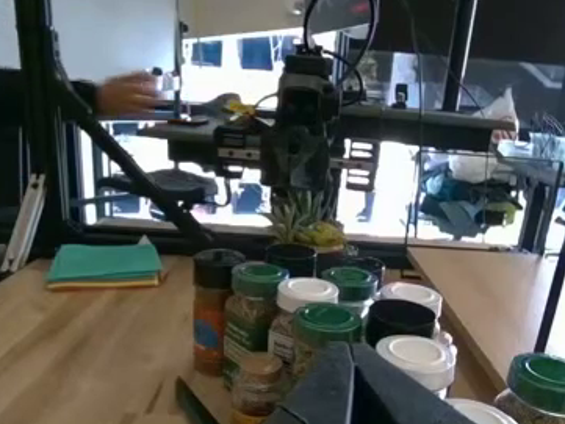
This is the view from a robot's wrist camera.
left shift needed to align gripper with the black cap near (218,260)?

yep

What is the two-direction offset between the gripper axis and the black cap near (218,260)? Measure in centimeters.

Move the gripper 8.1 cm left and 8.0 cm down.

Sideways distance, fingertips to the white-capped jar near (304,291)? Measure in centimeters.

Just about 1.0 cm left.

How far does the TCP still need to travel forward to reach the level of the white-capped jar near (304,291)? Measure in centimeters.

About 23.3 cm.

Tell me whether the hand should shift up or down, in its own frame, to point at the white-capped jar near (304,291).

It's down in the gripper's frame.

